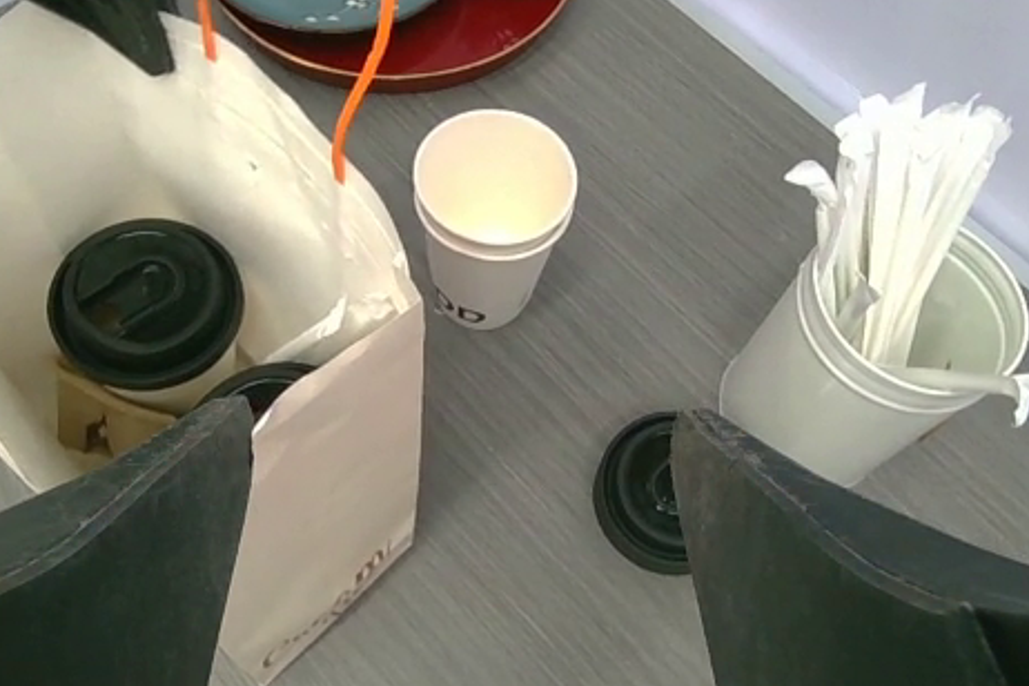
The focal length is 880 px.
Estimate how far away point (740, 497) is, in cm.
11.3
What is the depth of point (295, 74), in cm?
65.6
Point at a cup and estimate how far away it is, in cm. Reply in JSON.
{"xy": [497, 177], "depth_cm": 46.8}
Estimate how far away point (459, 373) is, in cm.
55.2
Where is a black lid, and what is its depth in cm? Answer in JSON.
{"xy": [145, 299], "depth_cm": 40.0}
